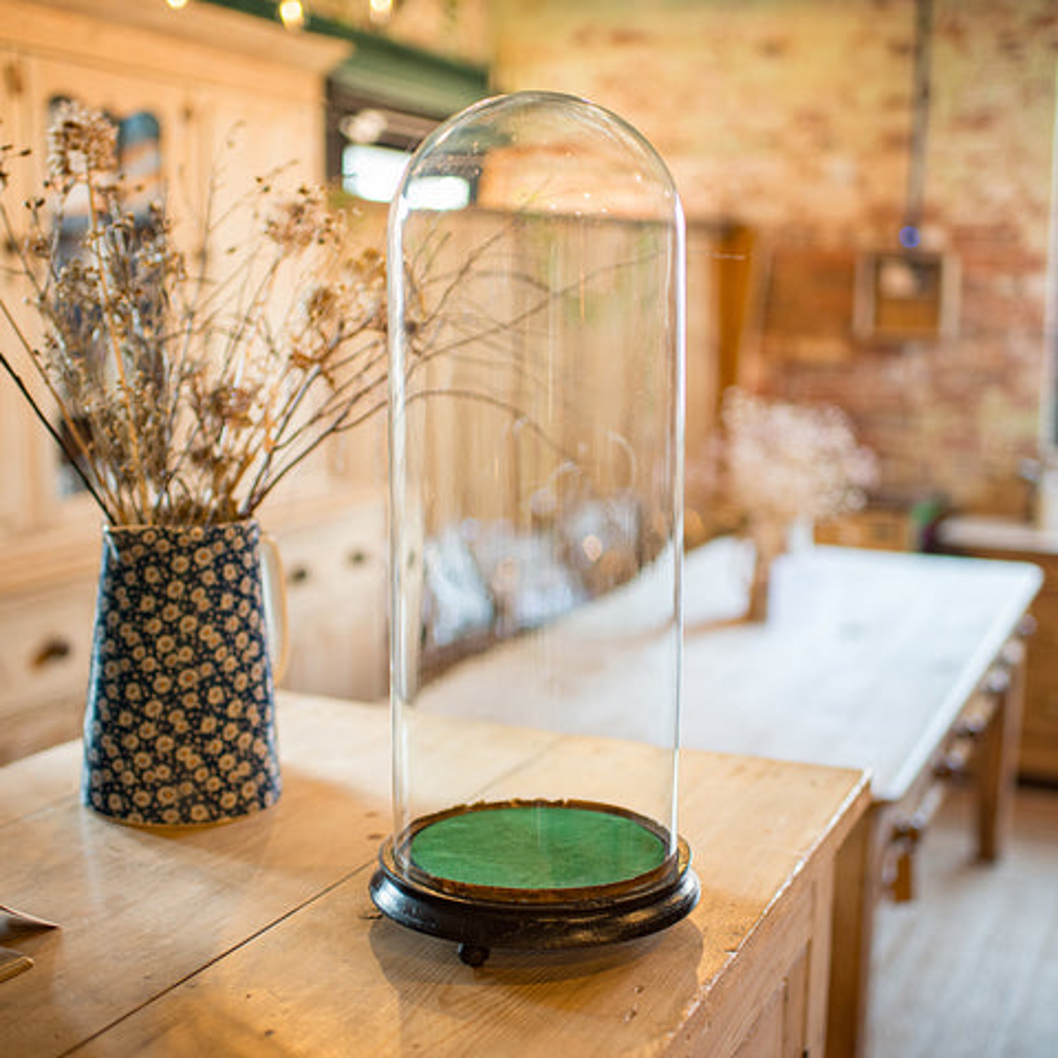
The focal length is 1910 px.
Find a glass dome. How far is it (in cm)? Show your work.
Position in the image: (532, 530)
Edges: (532, 946), (538, 93)
Span in the image = √((538 − 532)² + (946 − 93)²) = 853 px
Actual span ≈ 63.1 cm
Depth = focal length × actual span ÷ span in the image = 1910 × 63.1 ÷ 853 = 141.3 cm
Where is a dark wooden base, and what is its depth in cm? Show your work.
Position in the image: (532, 918)
Edges: (384, 913), (688, 913)
Span in the image = 688 − 384 = 304 px
Actual span ≈ 19.8 cm
Depth = focal length × actual span ÷ span in the image = 1910 × 19.8 ÷ 304 = 124.4 cm
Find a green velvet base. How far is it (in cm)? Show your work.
Position in the image: (536, 847)
Edges: (411, 847), (666, 849)
Span in the image = √((666 − 411)² + (849 − 847)²) = 255 px
Actual span ≈ 17.5 cm
Depth = focal length × actual span ÷ span in the image = 1910 × 17.5 ÷ 255 = 131.1 cm
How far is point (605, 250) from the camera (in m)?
1.390
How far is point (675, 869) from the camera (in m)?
1.297
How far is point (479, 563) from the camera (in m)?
1.523
